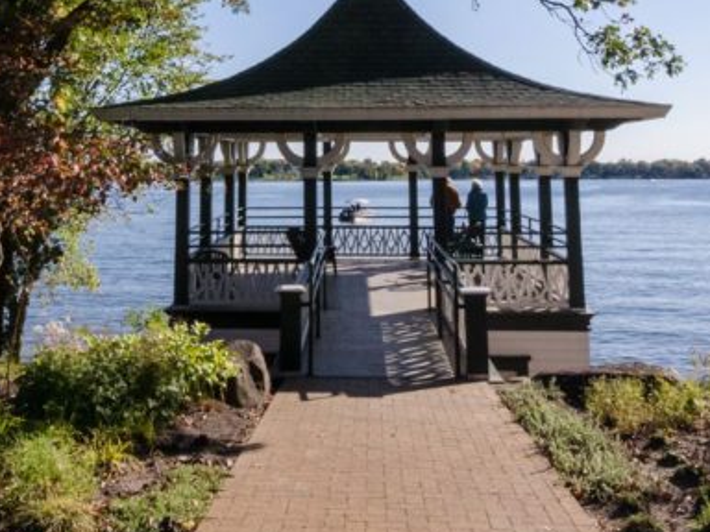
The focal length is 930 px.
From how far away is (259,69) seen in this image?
1638cm

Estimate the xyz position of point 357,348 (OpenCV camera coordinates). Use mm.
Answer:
(18, 1100, 12942)

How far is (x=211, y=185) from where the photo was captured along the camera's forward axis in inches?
633

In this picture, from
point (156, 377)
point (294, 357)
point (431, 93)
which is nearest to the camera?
point (156, 377)

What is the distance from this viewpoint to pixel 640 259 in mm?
62531

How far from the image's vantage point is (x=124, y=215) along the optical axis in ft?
41.4

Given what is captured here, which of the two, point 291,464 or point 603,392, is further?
point 603,392

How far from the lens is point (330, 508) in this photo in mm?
6825

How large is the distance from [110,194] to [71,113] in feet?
25.2

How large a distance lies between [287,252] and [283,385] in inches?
351

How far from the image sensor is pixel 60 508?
6121 mm

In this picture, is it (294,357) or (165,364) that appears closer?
(165,364)

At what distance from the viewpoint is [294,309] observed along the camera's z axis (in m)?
11.4

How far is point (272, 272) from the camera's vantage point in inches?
640

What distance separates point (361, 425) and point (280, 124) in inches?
277

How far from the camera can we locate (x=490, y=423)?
30.8ft

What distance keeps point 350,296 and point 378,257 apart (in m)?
5.62

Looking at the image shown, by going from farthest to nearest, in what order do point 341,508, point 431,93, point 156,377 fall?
1. point 431,93
2. point 156,377
3. point 341,508

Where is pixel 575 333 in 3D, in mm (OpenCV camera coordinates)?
(3277, 974, 14291)

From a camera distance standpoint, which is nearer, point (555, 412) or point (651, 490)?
point (651, 490)

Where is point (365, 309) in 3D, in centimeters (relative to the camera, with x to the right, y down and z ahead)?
(15, 69, 1559)

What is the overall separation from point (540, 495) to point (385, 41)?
37.7 ft

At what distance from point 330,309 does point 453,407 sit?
5.68 meters
